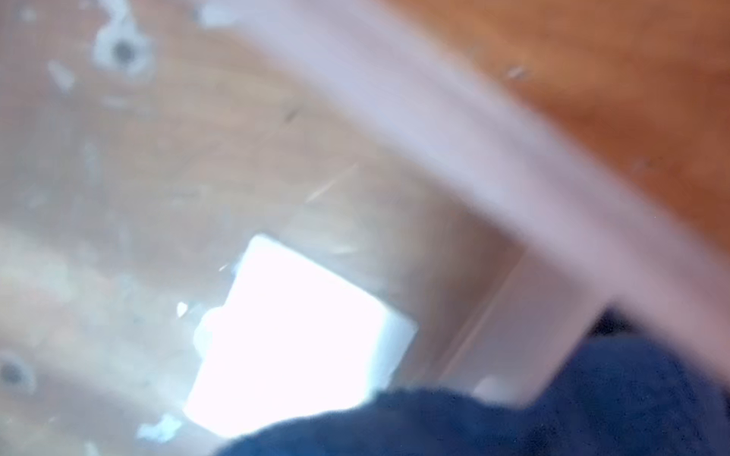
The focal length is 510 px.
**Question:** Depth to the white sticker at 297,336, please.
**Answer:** 109 millimeters

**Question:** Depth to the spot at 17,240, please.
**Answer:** 124 millimeters

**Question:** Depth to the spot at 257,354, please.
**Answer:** 113 millimeters

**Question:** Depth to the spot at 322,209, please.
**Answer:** 99 millimeters

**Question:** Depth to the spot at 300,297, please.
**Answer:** 106 millimeters

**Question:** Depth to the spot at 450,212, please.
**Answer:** 91 millimeters

